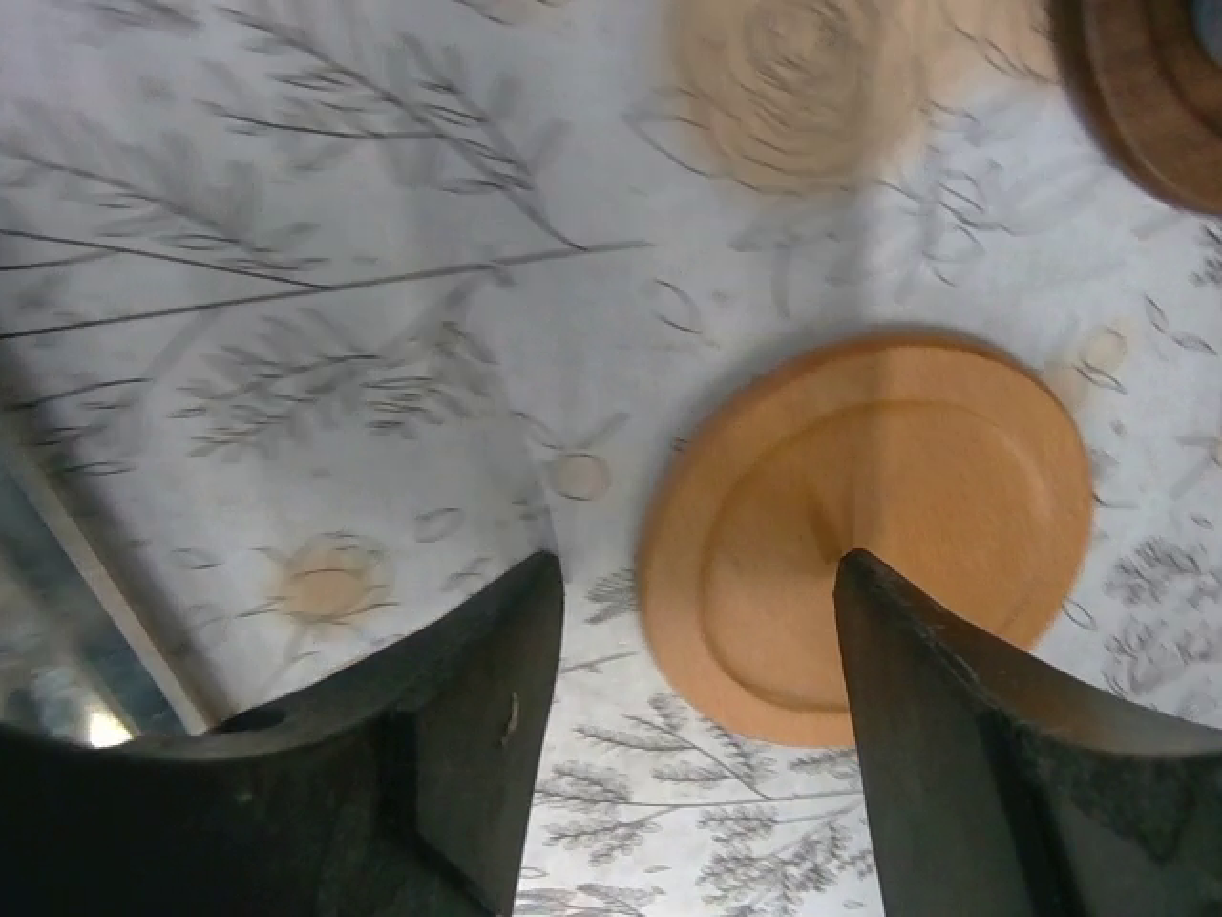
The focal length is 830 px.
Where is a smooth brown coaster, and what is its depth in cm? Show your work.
Position in the image: (894, 449)
Opposite edges: (649, 644), (1070, 418)
Size in pixels = √((1070 − 649)² + (644 − 418)²) = 478 px
Real size ≈ 9.1 cm
Depth = focal length × real size / size in pixels = 830 × 9.1 / 478 = 15.8 cm
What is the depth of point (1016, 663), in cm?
9.3
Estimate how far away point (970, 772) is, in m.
0.08
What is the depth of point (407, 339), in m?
0.13
